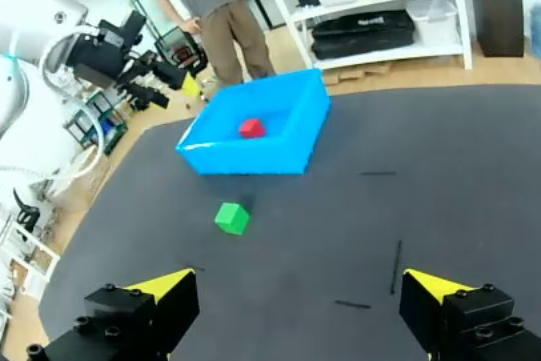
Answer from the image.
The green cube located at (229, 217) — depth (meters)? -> 0.352 meters.
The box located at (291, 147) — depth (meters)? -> 0.362 meters.
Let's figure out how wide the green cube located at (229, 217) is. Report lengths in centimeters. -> 4.5 centimeters.
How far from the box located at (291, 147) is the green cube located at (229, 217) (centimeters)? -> 12.1 centimeters.
